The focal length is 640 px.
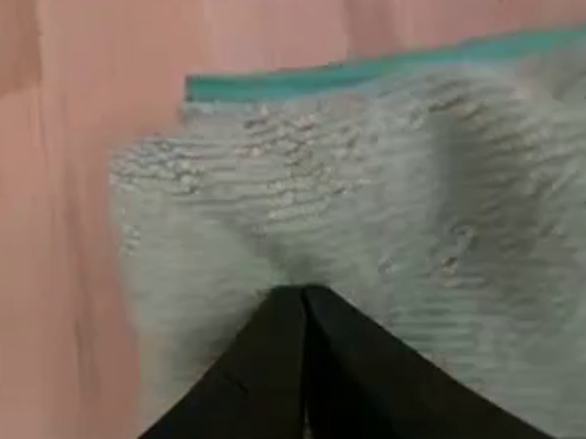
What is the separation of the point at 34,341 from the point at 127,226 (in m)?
0.04

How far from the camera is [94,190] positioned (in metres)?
0.16

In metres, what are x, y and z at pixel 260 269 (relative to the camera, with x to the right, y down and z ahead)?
(-0.007, 0.010, 0.130)

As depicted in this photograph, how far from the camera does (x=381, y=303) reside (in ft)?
0.41

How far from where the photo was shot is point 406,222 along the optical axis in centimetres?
12.4

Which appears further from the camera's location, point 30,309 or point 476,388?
point 30,309

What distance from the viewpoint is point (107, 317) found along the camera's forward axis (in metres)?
0.15

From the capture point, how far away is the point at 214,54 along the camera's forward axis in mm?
153

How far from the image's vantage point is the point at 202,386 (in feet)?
0.23

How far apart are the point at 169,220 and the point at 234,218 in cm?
1.5

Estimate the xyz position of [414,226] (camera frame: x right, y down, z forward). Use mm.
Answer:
(23, 1, 124)

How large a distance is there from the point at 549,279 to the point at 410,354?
0.05 m

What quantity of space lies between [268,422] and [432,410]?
1.7 centimetres

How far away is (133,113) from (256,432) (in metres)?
0.11

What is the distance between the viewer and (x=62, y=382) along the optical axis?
153 mm

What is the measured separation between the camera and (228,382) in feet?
0.23

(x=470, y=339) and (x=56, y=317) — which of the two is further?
(x=56, y=317)

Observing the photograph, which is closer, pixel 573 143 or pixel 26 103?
pixel 573 143

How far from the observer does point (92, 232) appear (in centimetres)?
15.7

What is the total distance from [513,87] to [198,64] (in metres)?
0.07

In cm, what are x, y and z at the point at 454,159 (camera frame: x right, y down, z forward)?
(3.0, -1.1, 12.3)
